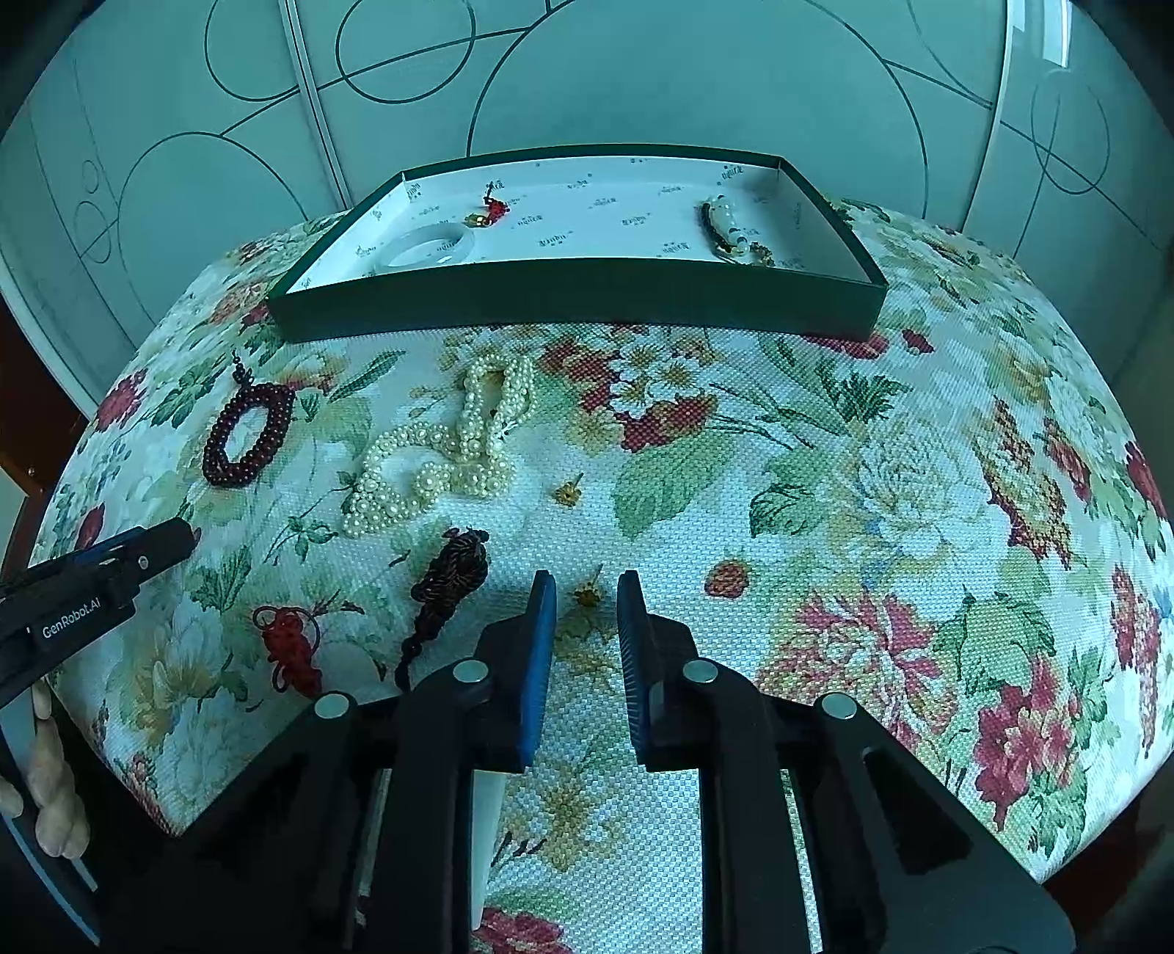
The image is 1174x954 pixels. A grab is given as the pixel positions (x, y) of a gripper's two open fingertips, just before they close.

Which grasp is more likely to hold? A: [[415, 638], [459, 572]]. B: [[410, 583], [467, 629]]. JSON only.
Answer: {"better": "B", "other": "too_narrow"}

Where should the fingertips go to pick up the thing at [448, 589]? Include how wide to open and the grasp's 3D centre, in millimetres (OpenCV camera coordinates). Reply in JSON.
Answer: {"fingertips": [[406, 567], [481, 636]], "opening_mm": 36, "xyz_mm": [-46, 40, 132]}

